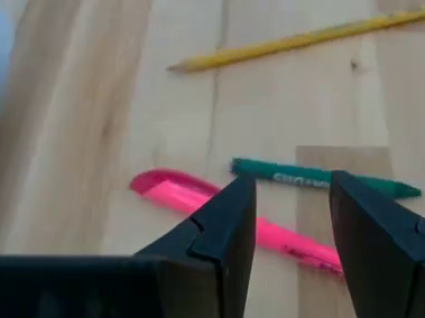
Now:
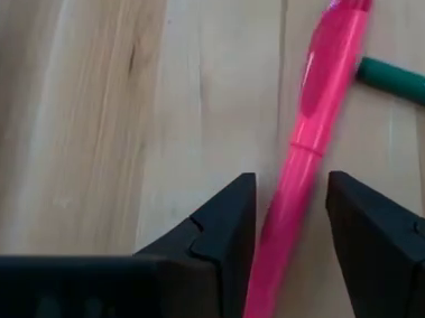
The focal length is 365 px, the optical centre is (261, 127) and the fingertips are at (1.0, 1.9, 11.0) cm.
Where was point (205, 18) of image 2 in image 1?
[159, 102]
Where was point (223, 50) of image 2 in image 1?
[170, 125]
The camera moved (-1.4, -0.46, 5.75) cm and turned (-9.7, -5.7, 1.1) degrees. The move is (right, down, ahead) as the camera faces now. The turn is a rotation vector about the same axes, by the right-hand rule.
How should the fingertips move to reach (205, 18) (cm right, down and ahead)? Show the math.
Match in image 1: (159, 102)
Lens distortion: small, but there's too little parallax to triangulate reliably
Estimated depth: about 13.0 cm
Right of the camera = (x - centre x) * depth / focal length = (205 - 261) * 13.0 / 365 = -2.0 cm
Down from the camera = (y - centre y) * depth / focal length = (18 - 127) * 13.0 / 365 = -3.9 cm
Offset = (right, down, depth) - fingertips = (-2.0, -3.9, 13.0) - (1.0, 1.9, 11.0) = (-3.0, -5.8, 2.0) cm
If I closed now, would that point be between the fingertips? no
